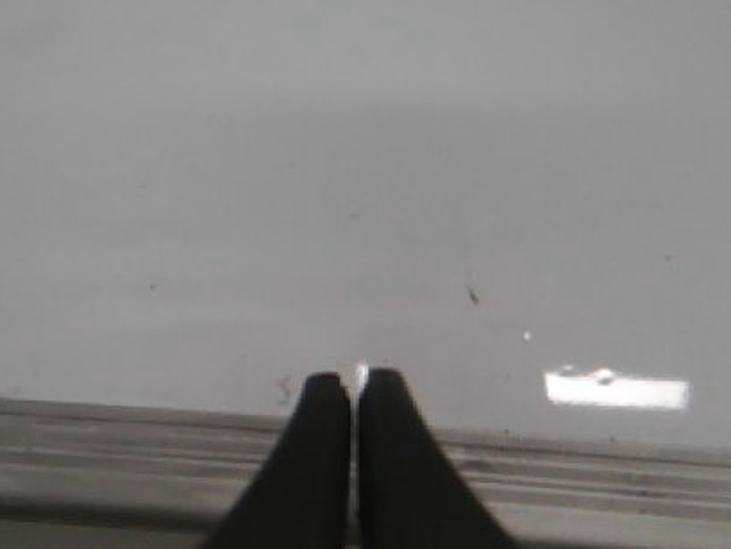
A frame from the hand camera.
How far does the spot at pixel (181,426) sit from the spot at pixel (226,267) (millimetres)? 32 millimetres
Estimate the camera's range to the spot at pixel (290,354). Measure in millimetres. 178 millimetres
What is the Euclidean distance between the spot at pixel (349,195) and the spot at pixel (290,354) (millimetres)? 34 millimetres
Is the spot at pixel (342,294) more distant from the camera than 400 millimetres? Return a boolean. false
